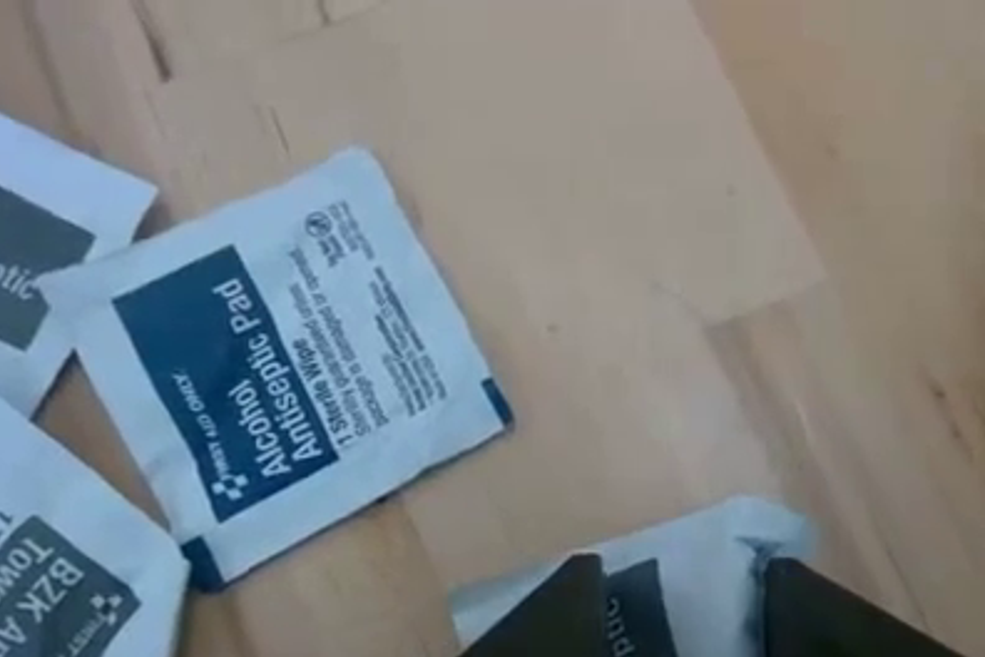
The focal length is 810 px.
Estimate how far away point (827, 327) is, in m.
0.119
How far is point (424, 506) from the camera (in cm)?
11.3
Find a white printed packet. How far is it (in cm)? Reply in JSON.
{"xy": [277, 349], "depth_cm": 11.7}
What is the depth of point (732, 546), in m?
0.111
